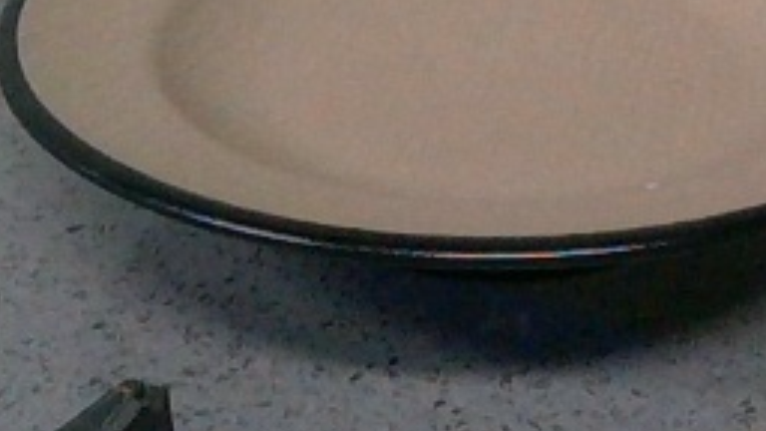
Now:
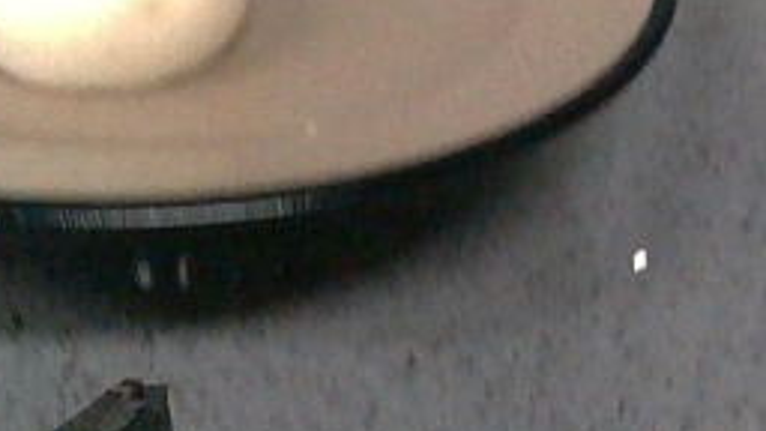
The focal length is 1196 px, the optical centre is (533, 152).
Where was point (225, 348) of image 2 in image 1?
[575, 389]
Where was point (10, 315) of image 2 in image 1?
[387, 355]
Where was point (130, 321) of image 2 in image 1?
[489, 363]
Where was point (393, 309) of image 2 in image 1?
[728, 359]
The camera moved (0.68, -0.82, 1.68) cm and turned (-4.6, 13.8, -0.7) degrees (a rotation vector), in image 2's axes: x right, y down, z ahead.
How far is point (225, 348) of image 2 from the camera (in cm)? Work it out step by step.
Same point in image 1: (575, 389)
Lens distortion: small
With the camera's turn undone = (575, 389) rotated by (4.6, -13.8, 0.7) degrees = (282, 293)
Parallax in x = 282 - 225 = 57 px
Pixels from centre = 282 - 533 = -251 px
Depth = (focal length * move right - pixels from centre * move ahead) / parallax = (1196 * 0.68 - (-251) * 1.68) / 57 = (813.28 - (-421.68)) / 57 = 1234.96 / 57 = 21.7 cm
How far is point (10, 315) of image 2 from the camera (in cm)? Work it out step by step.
Same point in image 1: (387, 355)
Lens distortion: small
With the camera's turn undone = (387, 355) rotated by (4.6, -13.8, 0.7) degrees = (81, 263)
Parallax in x = 81 - 10 = 71 px
Pixels from centre = 81 - 533 = -452 px
Depth = (focal length * move right - pixels from centre * move ahead) / parallax = (1196 * 0.68 - (-452) * 1.68) / 71 = (813.28 - (-759.36)) / 71 = 1572.64 / 71 = 22.1 cm
